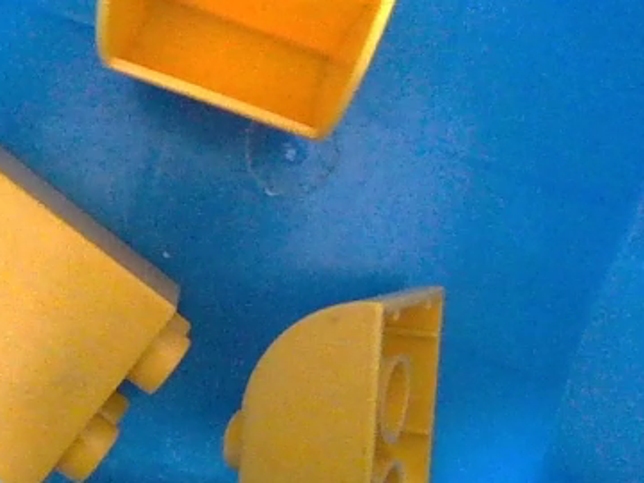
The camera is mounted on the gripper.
The depth of the yellow brick located at <321, 462> is 0.083 metres.
In the real scene, the yellow brick located at <321, 462> and the point at <360, 396> are separated by 0.010 metres, point to point.
The direct distance between the point at <356, 430> and the point at <262, 385> works out to 0.015 metres.
The point at <356, 430> has a depth from the camera of 0.081 metres.
